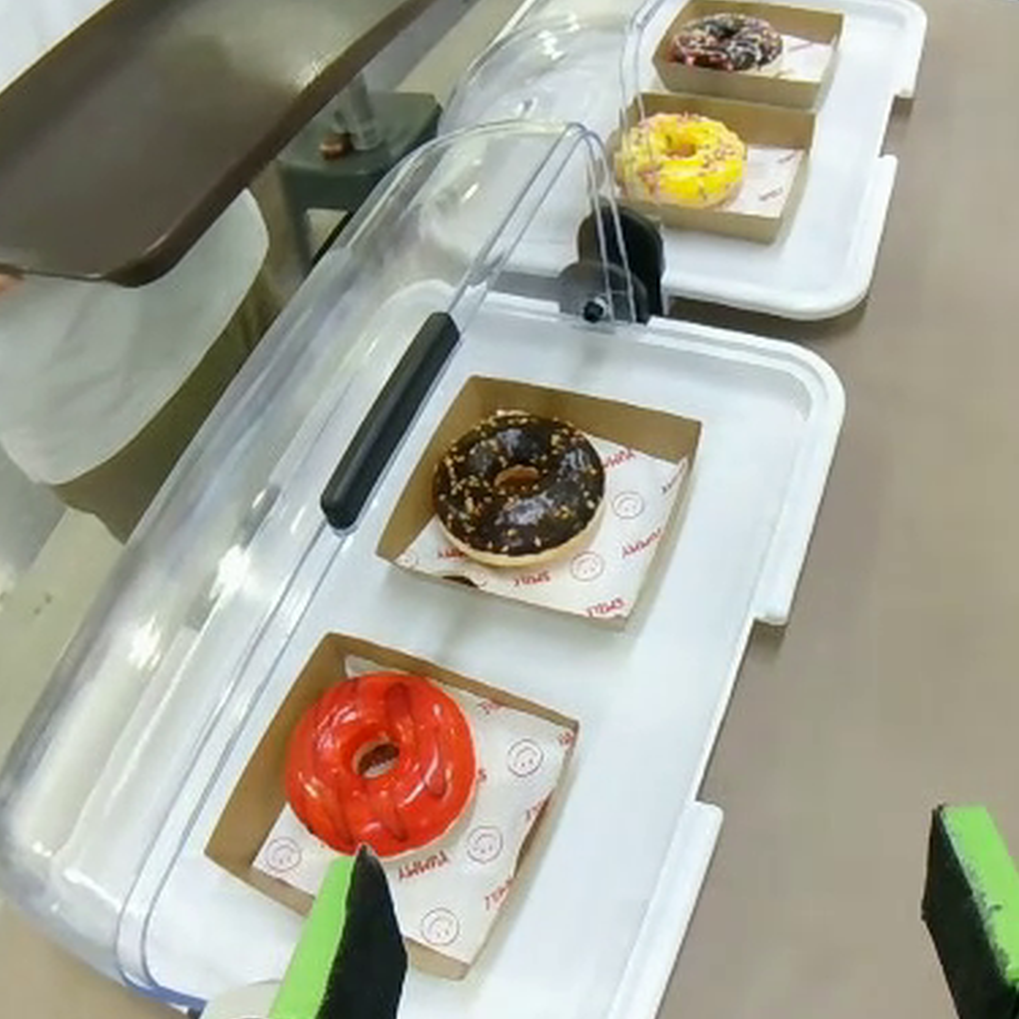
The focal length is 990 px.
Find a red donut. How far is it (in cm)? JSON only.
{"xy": [384, 756], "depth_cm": 45.4}
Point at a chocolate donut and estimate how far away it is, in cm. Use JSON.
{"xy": [523, 482], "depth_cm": 52.5}
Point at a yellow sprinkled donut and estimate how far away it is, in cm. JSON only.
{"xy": [686, 158], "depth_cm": 65.7}
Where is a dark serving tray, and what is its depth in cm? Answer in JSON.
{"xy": [104, 158], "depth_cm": 50.2}
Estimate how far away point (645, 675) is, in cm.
48.5
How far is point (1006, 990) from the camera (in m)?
0.096
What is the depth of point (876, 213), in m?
0.614
